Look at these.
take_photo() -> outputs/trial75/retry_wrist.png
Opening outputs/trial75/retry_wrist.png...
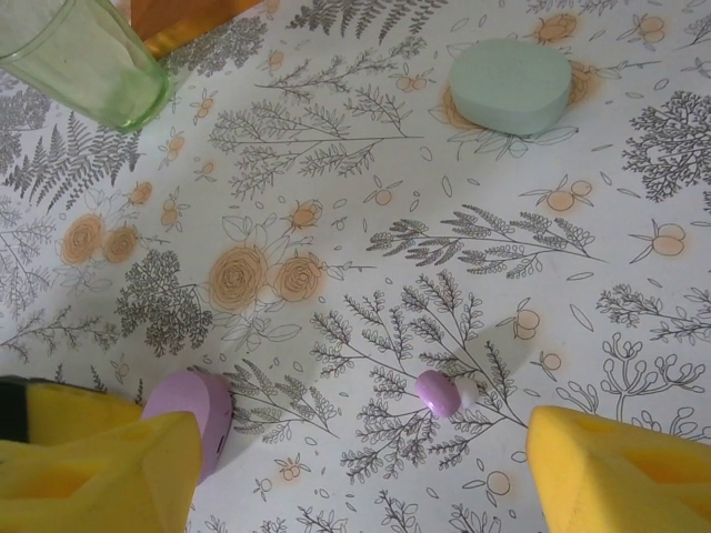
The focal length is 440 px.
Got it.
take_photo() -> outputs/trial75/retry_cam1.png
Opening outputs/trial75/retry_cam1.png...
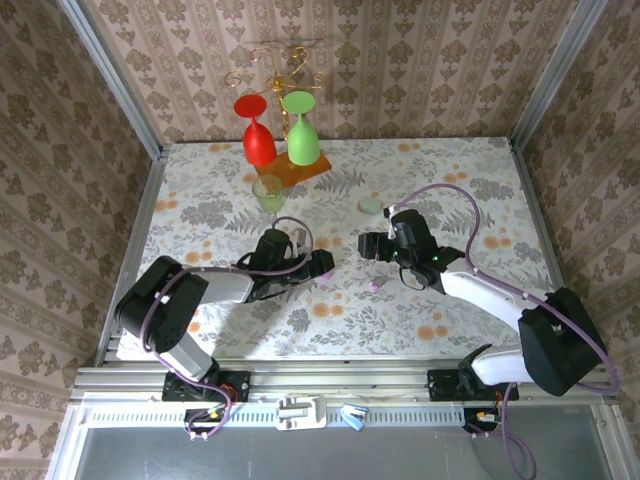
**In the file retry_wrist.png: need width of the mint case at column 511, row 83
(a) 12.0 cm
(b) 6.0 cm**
b

